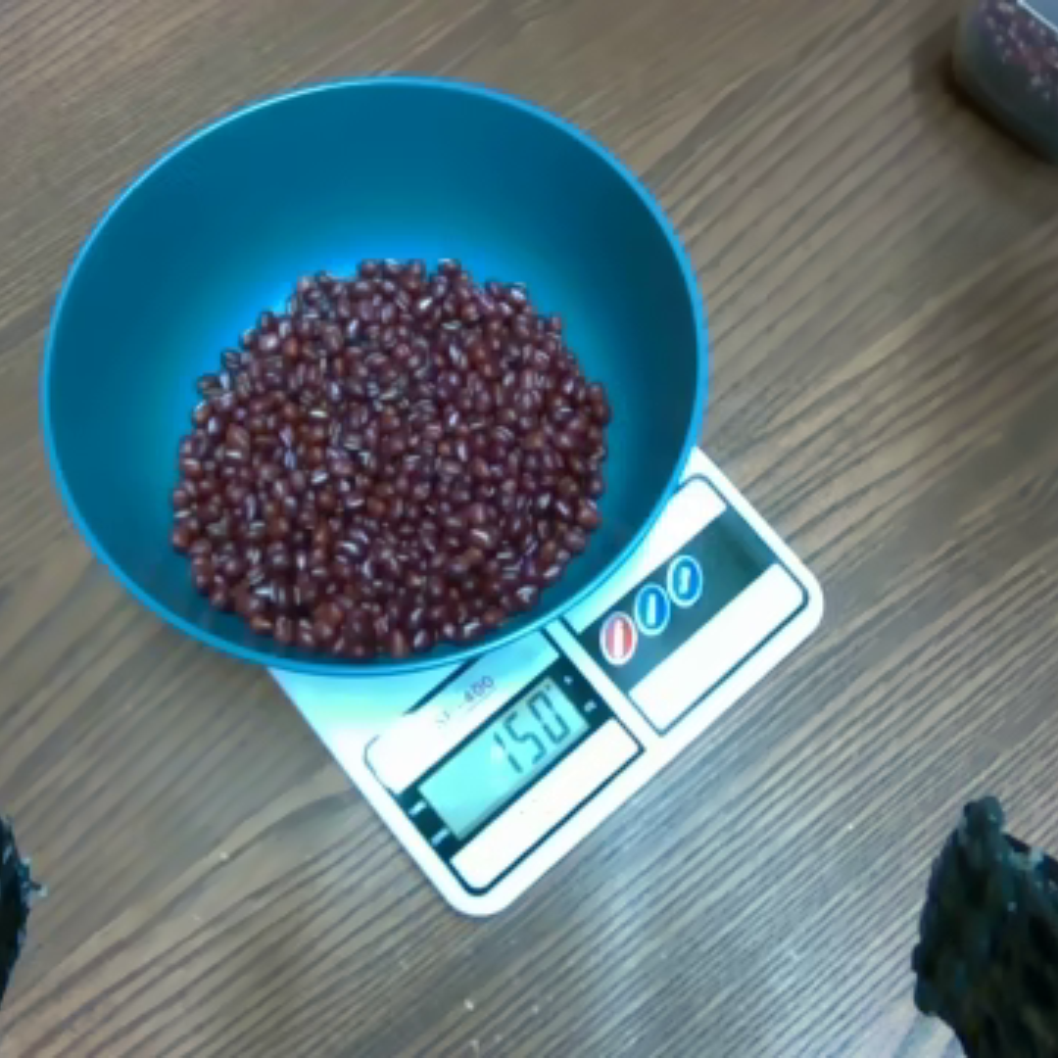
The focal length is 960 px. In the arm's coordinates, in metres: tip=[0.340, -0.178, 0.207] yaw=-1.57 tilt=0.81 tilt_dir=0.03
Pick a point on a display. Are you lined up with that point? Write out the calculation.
Display: pixel (515, 747)
Spot straight below the gripper: (503, 880)
Offset right in the image ≈ 0.004 m
Offset up in the image ≈ 0.038 m
Image right, in the arm's axes = (cos(yaw), sin(yaw)) = (cos(-1.57), sin(-1.57)) = (0.001, -1.000)
Image up, in the arm's axes = (-sin(yaw), cos(yaw)) = (1.000, 0.001)
Move = offset right × image right + offset up × image up = 0.004 × (0.001, -1.000) + 0.038 × (1.000, 0.001) = (0.038, -0.004) m
Goal = tip + move = (0.340, -0.178) + (0.038, -0.004) = (0.378, -0.182) m
Distance to move = √(0.038² + (-0.004)²) = 0.038 m
Lined up (within 0.02 m)? 0.038 ≥ 0.02, so no
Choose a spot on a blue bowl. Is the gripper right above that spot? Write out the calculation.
Blue bowl: pixel (377, 166)
Spot straight below the gripper: (503, 880)
Offset right in the image ≈ -0.037 m
Offset up in the image ≈ 0.203 m
Image right, in the arm's axes = (cos(yaw), sin(yaw)) = (cos(-1.57), sin(-1.57)) = (0.001, -1.000)
Image up, in the arm's axes = (-sin(yaw), cos(yaw)) = (1.000, 0.001)
Move = offset right × image right + offset up × image up = -0.037 × (0.001, -1.000) + 0.203 × (1.000, 0.001) = (0.203, 0.037) m
Goal = tip + move = (0.340, -0.178) + (0.203, 0.037) = (0.543, -0.141) m
Distance to move = √(0.203² + 0.037²) = 0.206 m
Lined up (within 0.02 m)? 0.206 ≥ 0.02, so no
